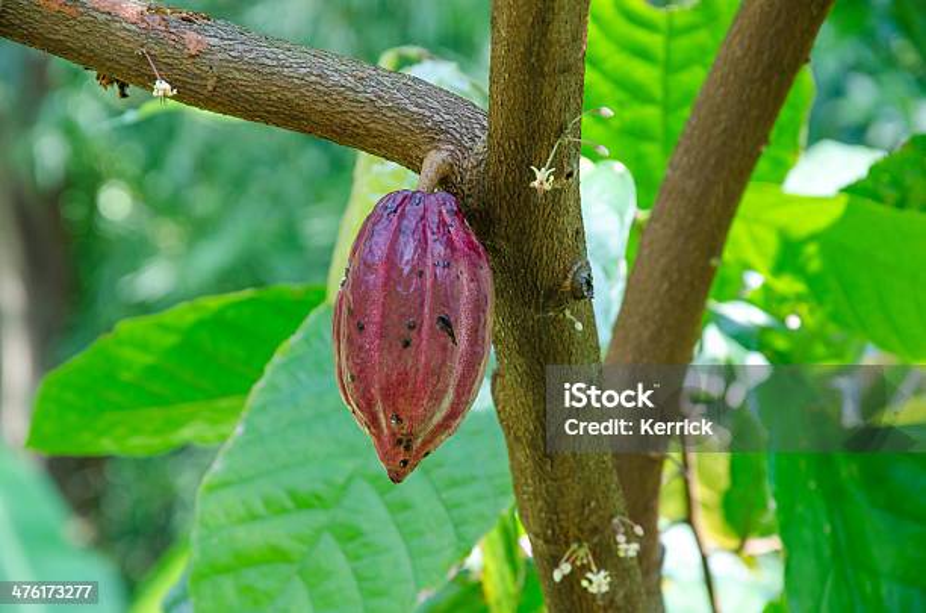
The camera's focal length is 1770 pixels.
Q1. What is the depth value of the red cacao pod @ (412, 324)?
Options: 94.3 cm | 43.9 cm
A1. 94.3 cm

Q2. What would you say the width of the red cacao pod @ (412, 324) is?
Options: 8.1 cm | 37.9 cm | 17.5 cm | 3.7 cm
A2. 8.1 cm

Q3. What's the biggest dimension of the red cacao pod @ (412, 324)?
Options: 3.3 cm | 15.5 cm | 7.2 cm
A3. 15.5 cm

